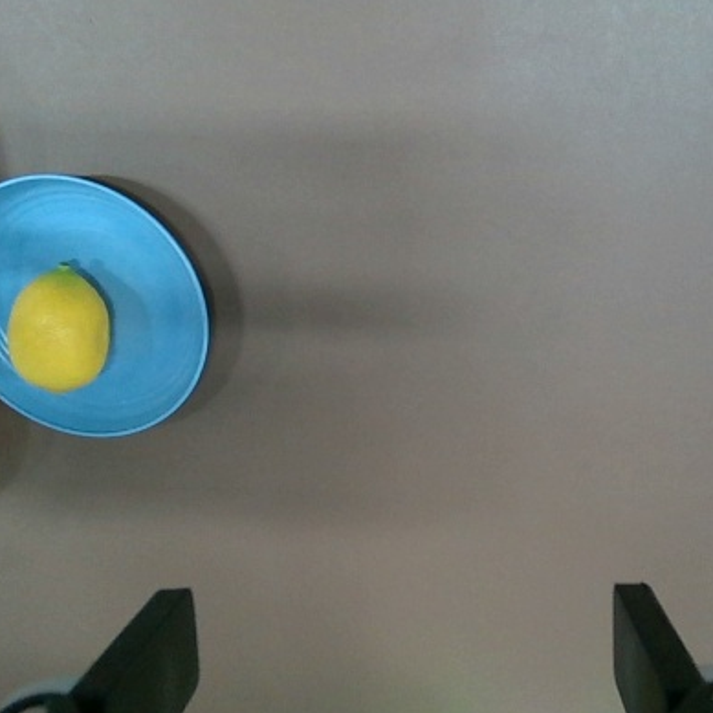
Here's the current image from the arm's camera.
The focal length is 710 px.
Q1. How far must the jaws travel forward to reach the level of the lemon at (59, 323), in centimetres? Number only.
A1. 32.1

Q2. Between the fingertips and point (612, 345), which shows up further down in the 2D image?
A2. the fingertips

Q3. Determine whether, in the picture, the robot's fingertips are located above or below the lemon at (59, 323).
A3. below

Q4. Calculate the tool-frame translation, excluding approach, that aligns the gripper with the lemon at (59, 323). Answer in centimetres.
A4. left 25.2 / up 3.2

